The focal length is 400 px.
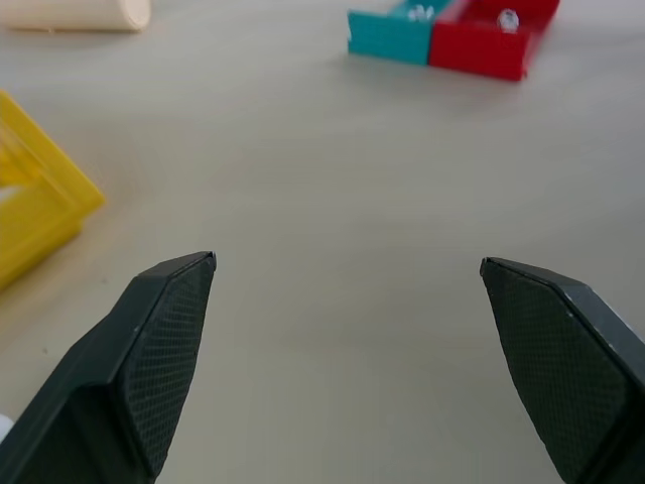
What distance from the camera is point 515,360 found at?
0.269 feet

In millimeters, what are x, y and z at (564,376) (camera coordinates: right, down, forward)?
(42, 23, 68)

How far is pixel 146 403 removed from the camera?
0.062 m

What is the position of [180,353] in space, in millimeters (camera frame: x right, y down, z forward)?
(-26, 21, 74)

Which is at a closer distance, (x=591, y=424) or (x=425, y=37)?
(x=591, y=424)

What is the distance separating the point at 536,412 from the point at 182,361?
0.223 ft

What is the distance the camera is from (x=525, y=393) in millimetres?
78

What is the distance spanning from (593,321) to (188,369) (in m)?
0.074

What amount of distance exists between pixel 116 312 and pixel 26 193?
0.591ft

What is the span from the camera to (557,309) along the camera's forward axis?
7.1cm

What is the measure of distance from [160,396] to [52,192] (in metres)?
0.186

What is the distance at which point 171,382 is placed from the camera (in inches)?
2.77

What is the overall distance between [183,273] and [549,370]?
73mm

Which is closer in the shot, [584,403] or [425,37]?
[584,403]

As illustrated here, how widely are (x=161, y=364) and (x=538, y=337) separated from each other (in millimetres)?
69

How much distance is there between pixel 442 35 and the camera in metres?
0.309

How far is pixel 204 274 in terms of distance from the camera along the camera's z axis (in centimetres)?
9.2

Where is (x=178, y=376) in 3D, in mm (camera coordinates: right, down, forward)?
(-26, 25, 73)

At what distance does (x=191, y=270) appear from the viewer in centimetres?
8.5

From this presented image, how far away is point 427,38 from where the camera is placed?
317 mm
